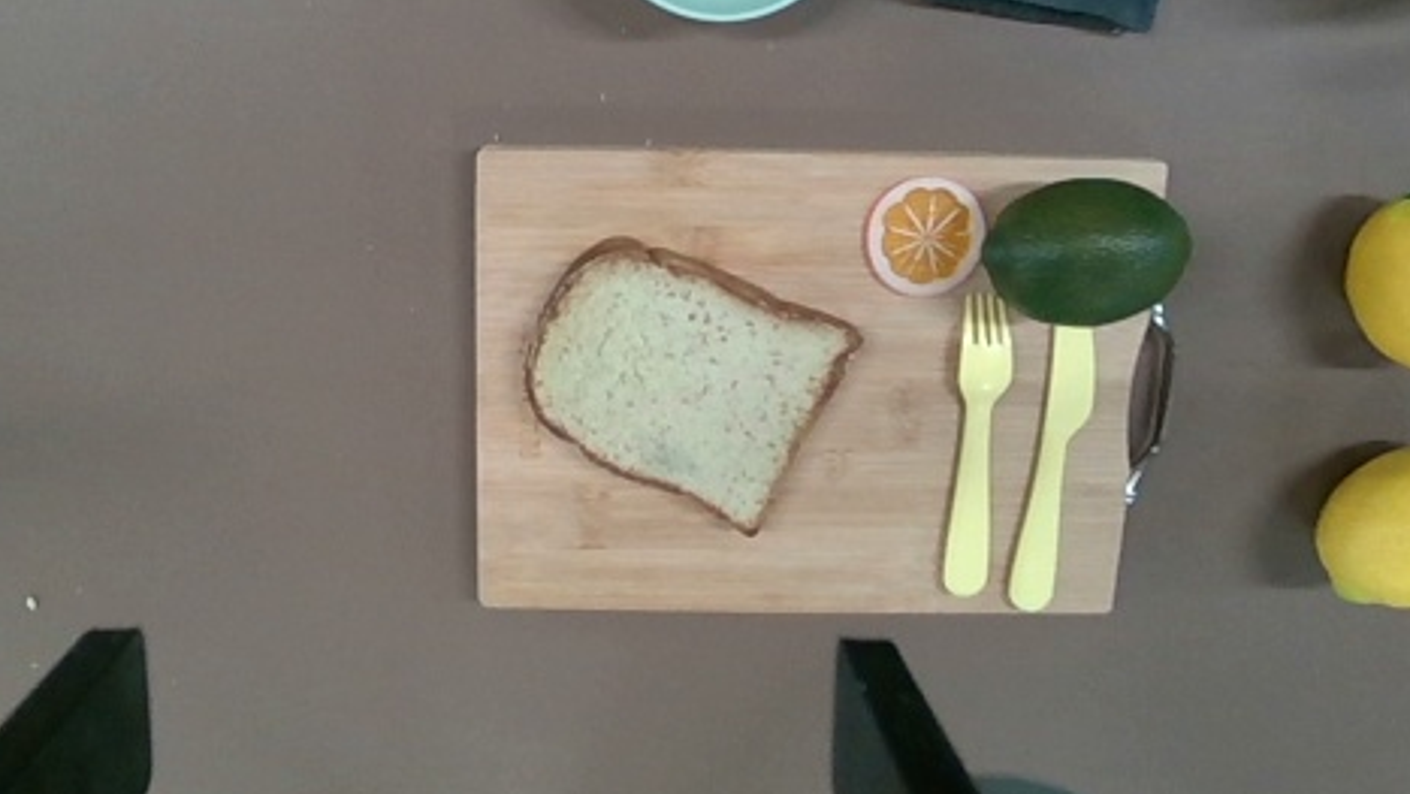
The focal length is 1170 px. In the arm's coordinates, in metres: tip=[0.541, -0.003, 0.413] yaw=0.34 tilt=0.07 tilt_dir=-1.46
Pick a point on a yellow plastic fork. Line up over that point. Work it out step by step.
Yellow plastic fork: pixel (982, 327)
Spot straight below the gripper: (560, 211)
Offset right in the picture: about 0.203 m
Offset up in the picture: about -0.057 m
Picture right, in the arm's axes = (cos(yaw), sin(yaw)) = (cos(0.34), sin(0.34)) = (0.943, 0.333)
Picture up, in the arm's axes = (-sin(yaw), cos(yaw)) = (-0.333, 0.943)
Move = offset right * picture right + offset up * picture up = 0.203 * (0.943, 0.333) + (-0.057) * (-0.333, 0.943) = (0.210, 0.014) m
Target = tip + move = (0.541, -0.003) + (0.210, 0.014) = (0.751, 0.011) m
Length of the move = sqrt(0.210^2 + 0.014^2) = 0.210 m
Lined up already (within 0.02 m)? 0.210 >= 0.02, so no
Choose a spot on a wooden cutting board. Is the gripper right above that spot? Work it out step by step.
Wooden cutting board: pixel (575, 535)
Spot straight below the gripper: (560, 211)
Offset right in the picture: about 0.005 m
Offset up in the picture: about -0.168 m
Picture right, in the arm's axes = (cos(yaw), sin(yaw)) = (cos(0.34), sin(0.34)) = (0.943, 0.333)
Picture up, in the arm's axes = (-sin(yaw), cos(yaw)) = (-0.333, 0.943)
Move = offset right * picture right + offset up * picture up = 0.005 * (0.943, 0.333) + (-0.168) * (-0.333, 0.943) = (0.061, -0.157) m
Target = tip + move = (0.541, -0.003) + (0.061, -0.157) = (0.602, -0.160) m
Length of the move = sqrt(0.061^2 + (-0.157)^2) = 0.168 m
Lined up (within 0.02 m)? 0.168 >= 0.02, so no
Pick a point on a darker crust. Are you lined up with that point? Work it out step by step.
Darker crust: pixel (620, 249)
Spot straight below the gripper: (560, 211)
Offset right in the picture: about 0.028 m
Offset up in the picture: about -0.016 m
Picture right, in the arm's axes = (cos(yaw), sin(yaw)) = (cos(0.34), sin(0.34)) = (0.943, 0.333)
Picture up, in the arm's axes = (-sin(yaw), cos(yaw)) = (-0.333, 0.943)
Move = offset right * picture right + offset up * picture up = 0.028 * (0.943, 0.333) + (-0.016) * (-0.333, 0.943) = (0.032, -0.006) m
Target = tip + move = (0.541, -0.003) + (0.032, -0.006) = (0.573, -0.009) m
Length of the move = sqrt(0.032^2 + (-0.006)^2) = 0.033 m
Lined up (within 0.02 m)? 0.033 >= 0.02, so no
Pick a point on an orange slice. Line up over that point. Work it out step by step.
Orange slice: pixel (922, 227)
Spot straight below the gripper: (560, 211)
Offset right in the picture: about 0.172 m
Offset up in the picture: about -0.008 m
Picture right, in the arm's axes = (cos(yaw), sin(yaw)) = (cos(0.34), sin(0.34)) = (0.943, 0.333)
Picture up, in the arm's axes = (-sin(yaw), cos(yaw)) = (-0.333, 0.943)
Move = offset right * picture right + offset up * picture up = 0.172 * (0.943, 0.333) + (-0.008) * (-0.333, 0.943) = (0.165, 0.050) m
Target = tip + move = (0.541, -0.003) + (0.165, 0.050) = (0.706, 0.047) m
Length of the move = sqrt(0.165^2 + 0.050^2) = 0.172 m
Lined up already (within 0.02 m)? 0.172 >= 0.02, so no
